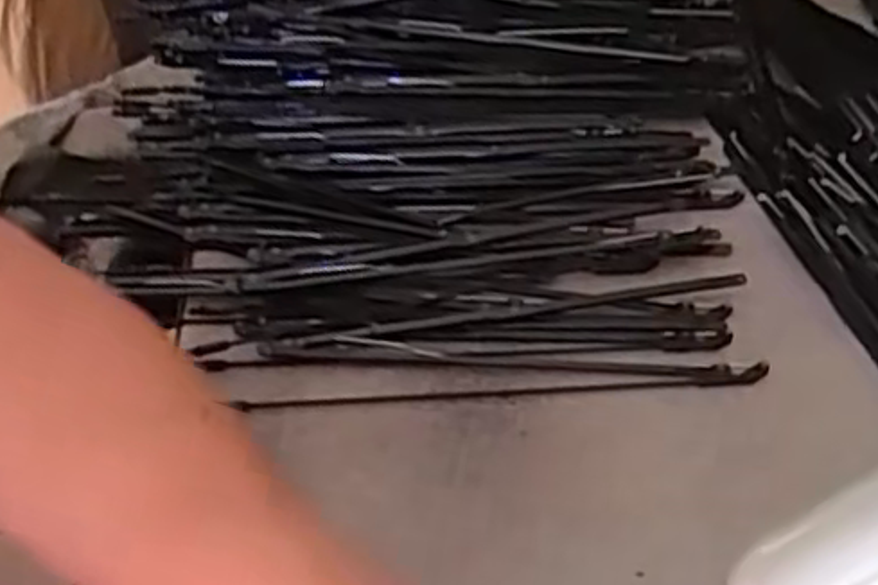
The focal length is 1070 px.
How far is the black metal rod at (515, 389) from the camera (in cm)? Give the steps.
Opposite edges: (228, 399), (771, 372)
Real size ~ 19.9 cm
Size in the image = sqrt((771 - 228)**2 + (399 - 372)**2) = 544 px
Depth = focal length * real size / size in the image = 1070 * 19.9 / 544 = 39.1 cm
